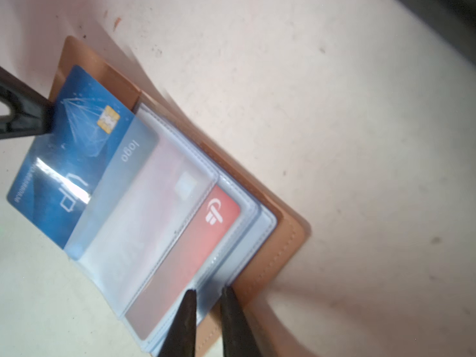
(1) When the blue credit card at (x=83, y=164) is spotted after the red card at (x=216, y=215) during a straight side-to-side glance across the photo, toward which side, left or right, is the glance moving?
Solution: left
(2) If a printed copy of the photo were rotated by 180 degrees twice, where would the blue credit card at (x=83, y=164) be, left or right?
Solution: left
